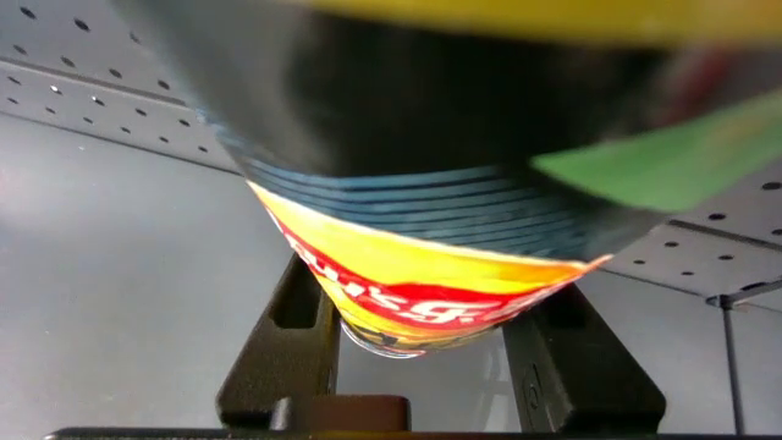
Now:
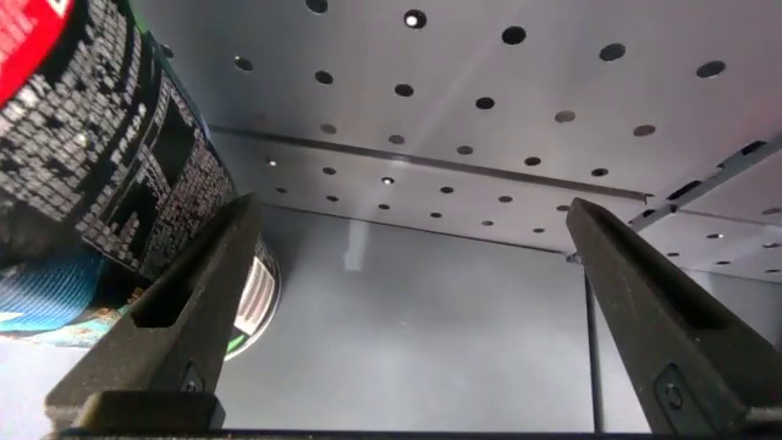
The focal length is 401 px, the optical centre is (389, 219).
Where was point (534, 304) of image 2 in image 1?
[673, 336]
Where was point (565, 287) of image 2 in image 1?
[702, 324]
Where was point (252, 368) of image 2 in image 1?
[420, 365]
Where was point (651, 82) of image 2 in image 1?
out of view
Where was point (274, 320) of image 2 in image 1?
hidden
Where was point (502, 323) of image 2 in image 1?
[643, 350]
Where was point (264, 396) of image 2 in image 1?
[432, 391]
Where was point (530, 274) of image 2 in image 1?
[669, 307]
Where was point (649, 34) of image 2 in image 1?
out of view
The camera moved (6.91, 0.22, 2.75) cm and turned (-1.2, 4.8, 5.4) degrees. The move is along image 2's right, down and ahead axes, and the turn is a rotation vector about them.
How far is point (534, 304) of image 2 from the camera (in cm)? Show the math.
Same point in image 1: (673, 336)
Lens distortion: small
Corrected for the turn = (673, 336) rotated by (1.2, -4.8, -5.4) degrees = (633, 297)
Shift in x = 633 - 534 = 99 px
Pixels from centre = 633 - 389 = 244 px
Depth = (focal length · move right - pixels from centre · move ahead) / shift = (401 · 6.91 - 244 · 2.75) / 99 = (2770.91 - 671) / 99 = 2099.91 / 99 = 21.2 cm
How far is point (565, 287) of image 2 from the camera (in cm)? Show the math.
Same point in image 1: (702, 324)
Lens distortion: small
Corrected for the turn = (702, 324) rotated by (1.2, -4.8, -5.4) degrees = (657, 283)
Shift in x = 657 - 565 = 92 px
Pixels from centre = 657 - 389 = 268 px
Depth = (focal length · move right - pixels from centre · move ahead) / shift = (401 · 6.91 - 268 · 2.75) / 92 = (2770.91 - 737) / 92 = 2033.91 / 92 = 22.1 cm
